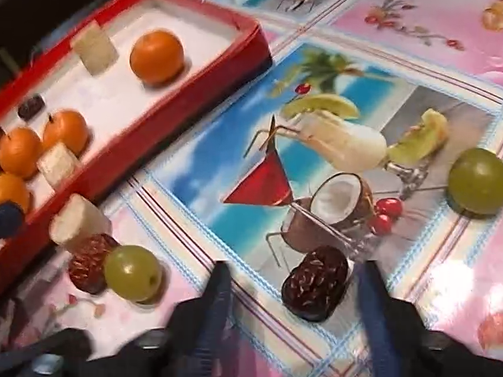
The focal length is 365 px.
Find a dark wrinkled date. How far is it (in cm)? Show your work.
Location: (316, 282)
Endpoints: (295, 315), (341, 251)
Size in the image = √((341 − 295)² + (315 − 251)²) = 79 px
Actual size ≈ 2.7 cm
Distance = focal length × actual size ÷ size in the image = 365 × 2.7 ÷ 79 = 12.5 cm
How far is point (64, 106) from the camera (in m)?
0.250
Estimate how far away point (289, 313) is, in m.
0.127
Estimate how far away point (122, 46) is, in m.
0.281
